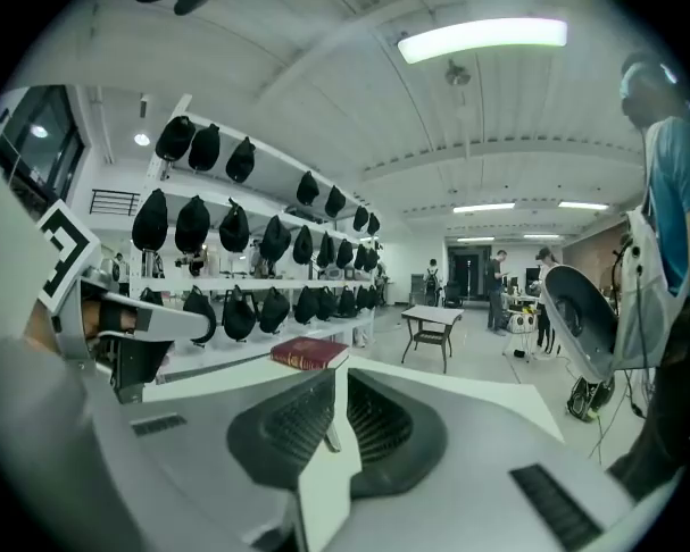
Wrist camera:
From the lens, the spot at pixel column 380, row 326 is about 3.68 metres away.
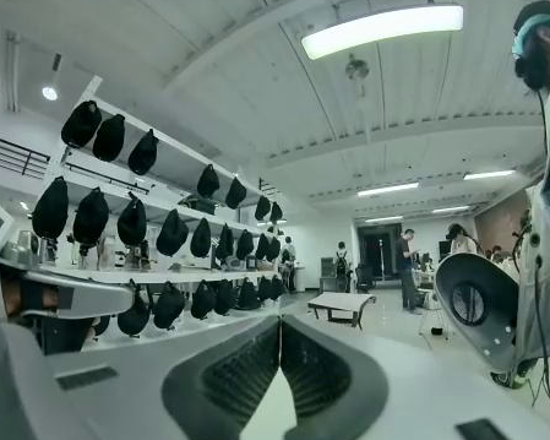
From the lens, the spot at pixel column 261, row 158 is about 3.11 metres away.
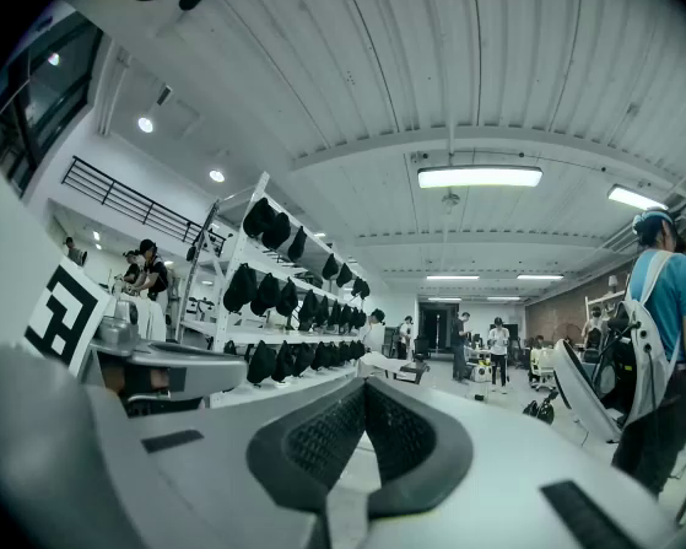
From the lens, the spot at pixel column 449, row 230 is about 2.87 metres away.
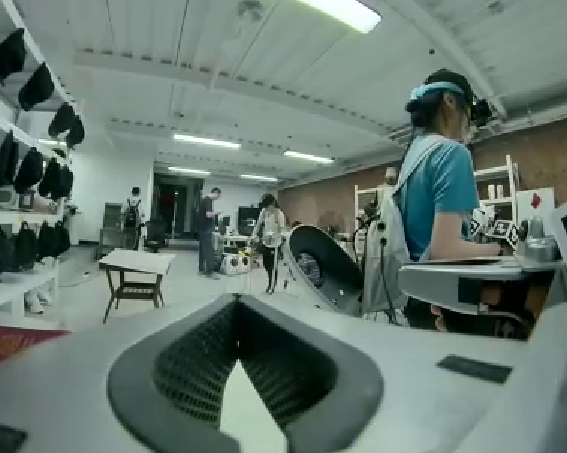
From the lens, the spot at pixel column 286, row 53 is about 2.03 metres away.
